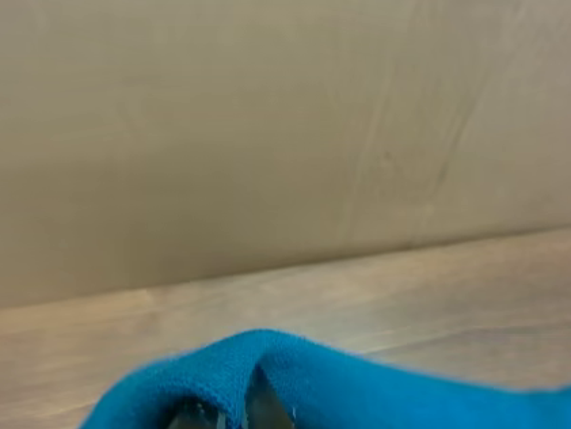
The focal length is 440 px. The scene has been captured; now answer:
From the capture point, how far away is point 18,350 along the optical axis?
592mm

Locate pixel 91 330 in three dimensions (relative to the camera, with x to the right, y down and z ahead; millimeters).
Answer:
(-290, 173, 627)

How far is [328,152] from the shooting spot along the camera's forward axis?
571 mm

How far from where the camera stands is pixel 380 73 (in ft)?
1.664

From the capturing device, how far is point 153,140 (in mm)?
486

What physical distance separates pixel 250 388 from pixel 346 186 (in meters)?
0.562

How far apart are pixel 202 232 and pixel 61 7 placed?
0.337 m

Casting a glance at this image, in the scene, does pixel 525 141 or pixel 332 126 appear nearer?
pixel 332 126

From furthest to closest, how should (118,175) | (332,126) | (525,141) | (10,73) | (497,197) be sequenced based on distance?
(497,197) → (525,141) → (332,126) → (118,175) → (10,73)

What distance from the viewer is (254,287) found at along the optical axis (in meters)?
0.705

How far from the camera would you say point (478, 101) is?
0.578 metres

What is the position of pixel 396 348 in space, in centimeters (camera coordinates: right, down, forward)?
(16.0, 19.6, 66.2)

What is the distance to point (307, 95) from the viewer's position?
0.500 m

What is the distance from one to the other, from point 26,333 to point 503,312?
28.75 inches

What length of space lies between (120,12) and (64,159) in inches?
7.06

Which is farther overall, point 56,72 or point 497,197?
point 497,197

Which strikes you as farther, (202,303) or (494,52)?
(202,303)

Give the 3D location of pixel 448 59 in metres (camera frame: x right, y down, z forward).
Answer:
(0.180, -0.174, 0.519)

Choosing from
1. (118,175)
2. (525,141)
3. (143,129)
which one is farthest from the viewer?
(525,141)

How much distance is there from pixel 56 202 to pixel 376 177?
0.422 m

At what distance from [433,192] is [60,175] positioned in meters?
0.518

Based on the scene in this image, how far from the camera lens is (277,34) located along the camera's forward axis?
0.438 m

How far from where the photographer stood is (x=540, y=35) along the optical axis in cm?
53.2
